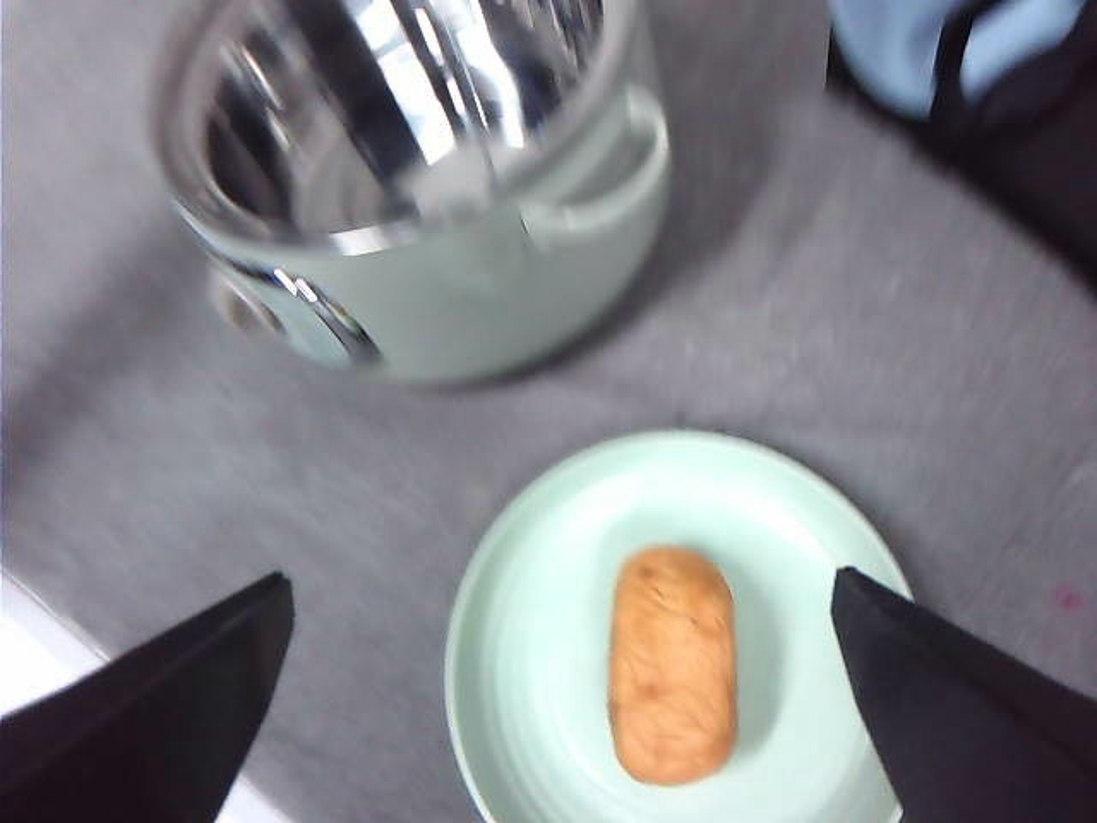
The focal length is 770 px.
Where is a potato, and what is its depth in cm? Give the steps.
Position in the image: (672, 652)
Edges: (672, 547), (672, 784)
Apparent size = 784 - 547 = 237 px
Actual size ≈ 9.0 cm
Distance = focal length * actual size / apparent size = 770 * 9.0 / 237 = 29.2 cm
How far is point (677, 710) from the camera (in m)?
0.29
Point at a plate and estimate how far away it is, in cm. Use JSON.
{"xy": [527, 643], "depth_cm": 35.6}
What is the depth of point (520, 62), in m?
0.45
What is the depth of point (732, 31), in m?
0.51
